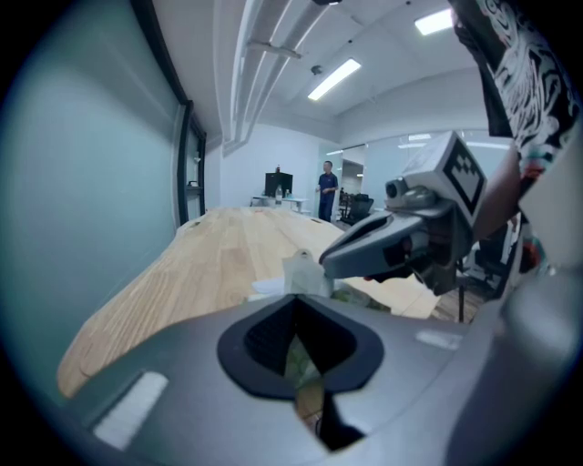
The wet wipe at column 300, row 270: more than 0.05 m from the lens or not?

yes

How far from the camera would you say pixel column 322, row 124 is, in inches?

139.4 in

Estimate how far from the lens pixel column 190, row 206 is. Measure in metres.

1.566 m

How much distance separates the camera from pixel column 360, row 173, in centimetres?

392.2 cm

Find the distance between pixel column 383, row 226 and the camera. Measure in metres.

0.121 m

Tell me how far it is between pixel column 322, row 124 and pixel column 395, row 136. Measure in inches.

85.9 in

